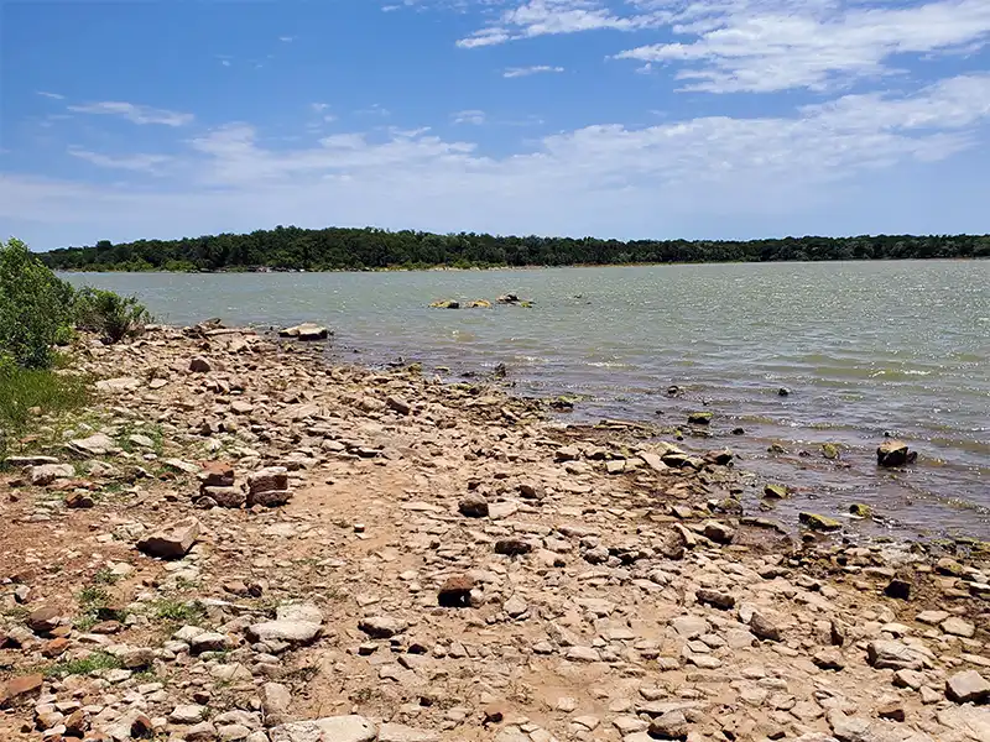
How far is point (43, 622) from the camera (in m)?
5.520
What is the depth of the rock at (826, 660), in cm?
597.3
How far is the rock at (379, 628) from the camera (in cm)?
600.0
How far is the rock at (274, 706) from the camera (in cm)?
489.5
